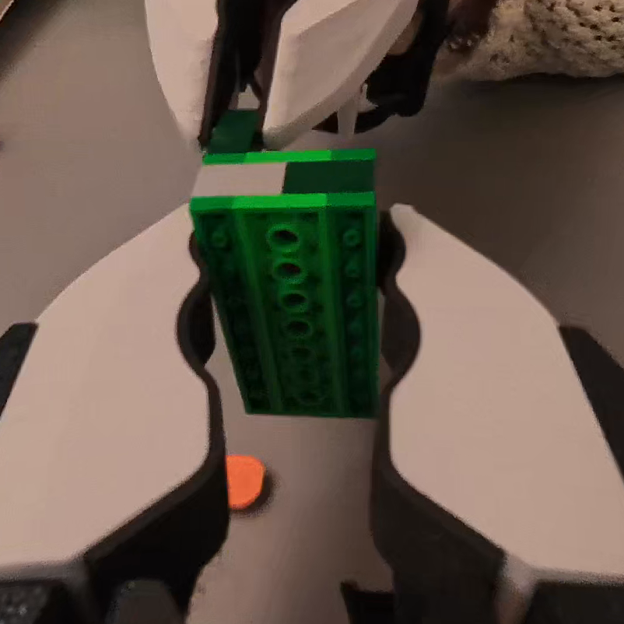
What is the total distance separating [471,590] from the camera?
0.063m

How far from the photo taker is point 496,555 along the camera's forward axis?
67 millimetres

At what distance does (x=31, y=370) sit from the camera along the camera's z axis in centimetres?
8.5

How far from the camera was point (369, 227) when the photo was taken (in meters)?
0.105

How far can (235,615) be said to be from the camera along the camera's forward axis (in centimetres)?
17.1
